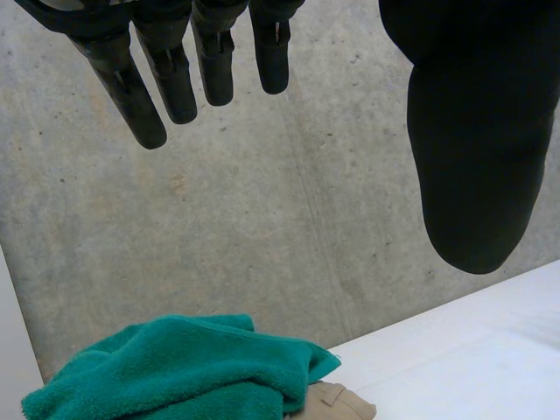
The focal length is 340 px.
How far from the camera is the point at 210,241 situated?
671 millimetres

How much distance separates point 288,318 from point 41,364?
0.456 metres

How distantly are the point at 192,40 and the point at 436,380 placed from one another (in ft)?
2.386

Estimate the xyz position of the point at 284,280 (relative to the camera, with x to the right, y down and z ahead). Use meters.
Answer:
(0.008, 0.137, 0.696)

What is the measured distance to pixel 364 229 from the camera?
2.396 feet

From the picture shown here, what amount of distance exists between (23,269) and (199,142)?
391mm

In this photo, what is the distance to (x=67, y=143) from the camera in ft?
2.055

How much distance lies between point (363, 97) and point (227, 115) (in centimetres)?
29.5

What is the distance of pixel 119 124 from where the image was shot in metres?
0.644

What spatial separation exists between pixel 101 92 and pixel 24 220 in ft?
0.890

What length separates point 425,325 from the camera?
2.225ft

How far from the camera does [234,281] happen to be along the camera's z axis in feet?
2.223

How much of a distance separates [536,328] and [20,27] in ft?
3.366

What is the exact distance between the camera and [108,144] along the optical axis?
640 millimetres

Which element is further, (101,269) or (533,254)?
(533,254)

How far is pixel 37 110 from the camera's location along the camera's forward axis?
0.618 metres

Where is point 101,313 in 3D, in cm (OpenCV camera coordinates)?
(-33.1, 18.7, 63.1)

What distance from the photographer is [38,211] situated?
0.615 metres

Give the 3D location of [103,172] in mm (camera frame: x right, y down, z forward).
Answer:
(-330, -75, 637)

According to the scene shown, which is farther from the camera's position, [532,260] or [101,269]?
[532,260]
